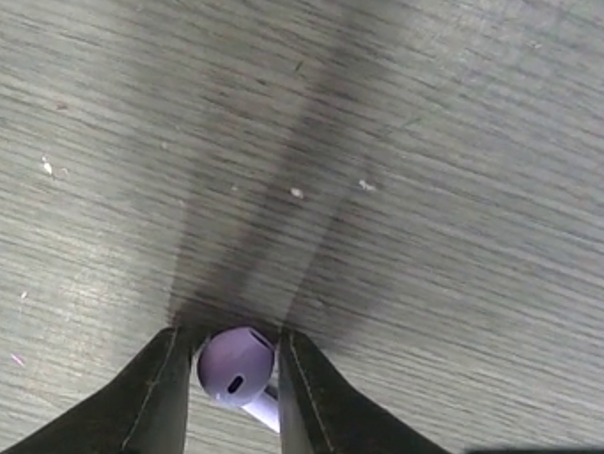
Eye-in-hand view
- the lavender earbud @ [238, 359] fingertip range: 5 millimeters
